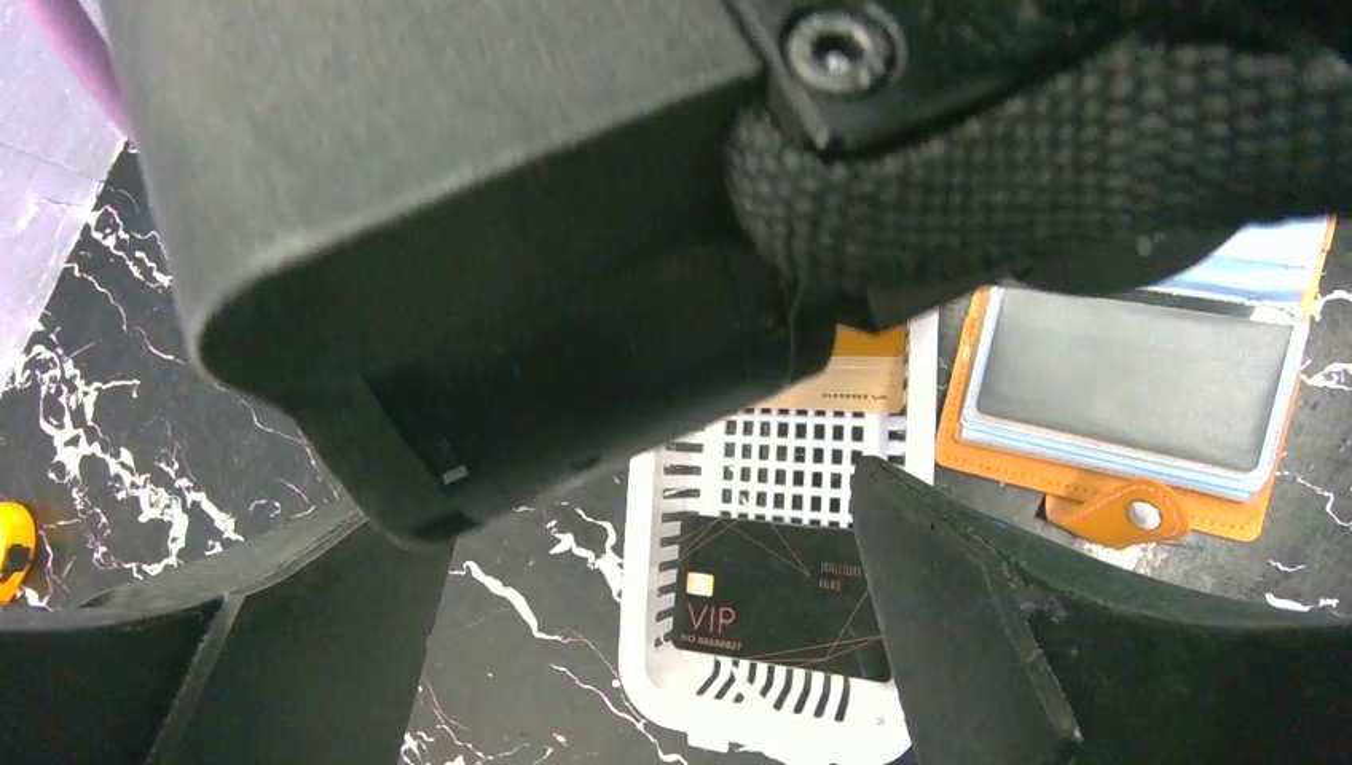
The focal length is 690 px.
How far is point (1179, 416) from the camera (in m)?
0.230
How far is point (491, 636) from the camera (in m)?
0.323
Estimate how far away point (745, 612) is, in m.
0.272
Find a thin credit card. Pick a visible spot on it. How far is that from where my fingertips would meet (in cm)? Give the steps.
Where the fingertips would meet: pixel (652, 471), depth: about 14.9 cm
Thin credit card: pixel (772, 588), depth: about 27.1 cm
Forward = object depth - fingertip depth = 27.1 - 14.9 = 12.2 cm
Right of the fingertips: about 4.5 cm
Down from the fingertips: about 6.1 cm
Total distance = sqrt(forward^2 + right^2 + down^2) = sqrt(12.2^2 + 4.5^2 + 6.1^2) = 14.4 cm
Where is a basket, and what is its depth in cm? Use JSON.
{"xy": [758, 469], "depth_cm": 28.5}
